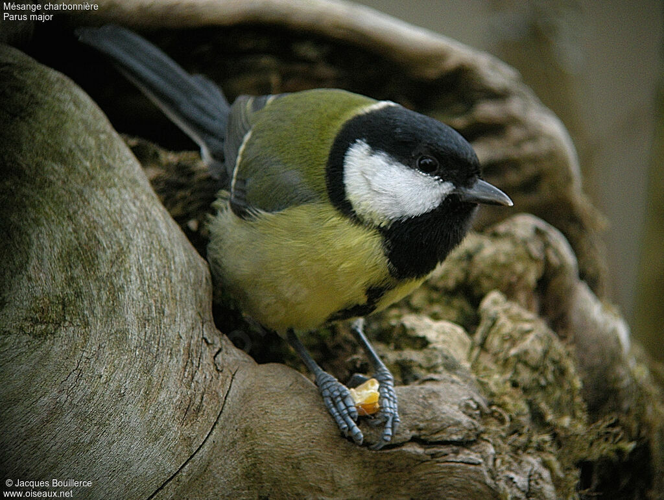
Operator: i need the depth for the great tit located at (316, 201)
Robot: 19.0 cm.
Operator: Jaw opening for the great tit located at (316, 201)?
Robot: 5.7 cm.
